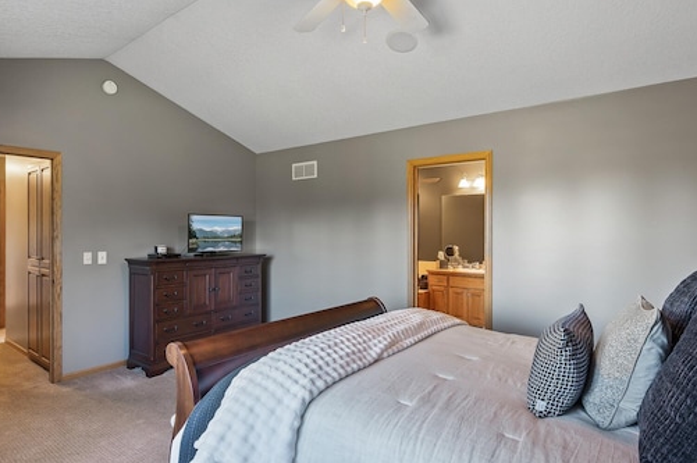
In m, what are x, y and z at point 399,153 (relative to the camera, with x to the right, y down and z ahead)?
(0.53, -0.82, 4.30)

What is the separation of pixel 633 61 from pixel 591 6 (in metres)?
0.66

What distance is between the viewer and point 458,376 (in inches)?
67.2

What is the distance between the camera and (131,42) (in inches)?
136

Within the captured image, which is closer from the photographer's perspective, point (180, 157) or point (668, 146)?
point (668, 146)

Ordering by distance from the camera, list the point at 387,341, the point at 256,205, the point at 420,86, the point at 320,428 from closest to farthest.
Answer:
the point at 320,428
the point at 387,341
the point at 420,86
the point at 256,205

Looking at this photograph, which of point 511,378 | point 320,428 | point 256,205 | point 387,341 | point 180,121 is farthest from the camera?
point 256,205

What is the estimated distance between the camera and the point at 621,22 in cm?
262

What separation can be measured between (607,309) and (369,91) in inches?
105

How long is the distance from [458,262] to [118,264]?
13.7 ft

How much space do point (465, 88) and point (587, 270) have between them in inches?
70.0

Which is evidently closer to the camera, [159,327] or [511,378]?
[511,378]

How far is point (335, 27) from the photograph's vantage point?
306cm

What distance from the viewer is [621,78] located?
122 inches

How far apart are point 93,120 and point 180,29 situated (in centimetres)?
127

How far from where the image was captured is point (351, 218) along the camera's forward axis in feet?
15.2

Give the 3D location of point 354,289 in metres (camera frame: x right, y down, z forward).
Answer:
(0.05, 0.65, 4.62)

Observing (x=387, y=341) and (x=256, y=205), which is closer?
(x=387, y=341)

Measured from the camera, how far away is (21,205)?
14.1ft

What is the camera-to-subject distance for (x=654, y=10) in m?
2.50

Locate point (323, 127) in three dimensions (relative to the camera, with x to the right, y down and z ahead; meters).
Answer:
(-0.28, -1.16, 4.52)

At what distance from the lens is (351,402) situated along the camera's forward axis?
143cm

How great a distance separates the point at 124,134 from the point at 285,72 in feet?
5.70
